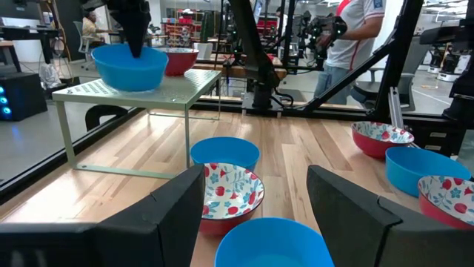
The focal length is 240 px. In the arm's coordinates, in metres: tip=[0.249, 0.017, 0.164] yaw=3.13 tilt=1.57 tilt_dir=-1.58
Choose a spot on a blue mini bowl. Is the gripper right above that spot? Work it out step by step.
Blue mini bowl: pixel (231, 150)
Where the gripper would land: below the image
Offset right in the image ≈ -0.019 m
Offset up in the image ≈ 0.322 m
Image right, in the arm's axes = (cos(yaw), sin(yaw)) = (cos(3.13), sin(3.13)) = (-1.000, 0.012)
Image up, in the arm's axes = (-sin(yaw), cos(yaw)) = (-0.012, -1.000)
Move = offset right × image right + offset up × image up = -0.019 × (-1.000, 0.012) + 0.322 × (-0.012, -1.000) = (0.015, -0.322) m
New position = tip + move = (0.249, 0.017) + (0.015, -0.322) = (0.264, -0.305) m
Distance to move = √(0.015² + (-0.322)²) = 0.322 m
Lined up (within 0.02 m)? 0.322 ≥ 0.02, so no
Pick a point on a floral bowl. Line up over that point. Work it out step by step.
Floral bowl: pixel (446, 192)
Where the gripper would land: below the image
Offset right in the image ≈ 0.295 m
Offset up in the image ≈ 0.197 m
Image right, in the arm's axes = (cos(yaw), sin(yaw)) = (cos(3.13), sin(3.13)) = (-1.000, 0.012)
Image up, in the arm's axes = (-sin(yaw), cos(yaw)) = (-0.012, -1.000)
Move = offset right × image right + offset up × image up = 0.295 × (-1.000, 0.012) + 0.197 × (-0.012, -1.000) = (-0.297, -0.193) m
New position = tip + move = (0.249, 0.017) + (-0.297, -0.193) = (-0.048, -0.176) m
Distance to move = √((-0.297)² + (-0.193)²) = 0.354 m
Lined up to begin with (within 0.02 m)? 0.354 ≥ 0.02, so no
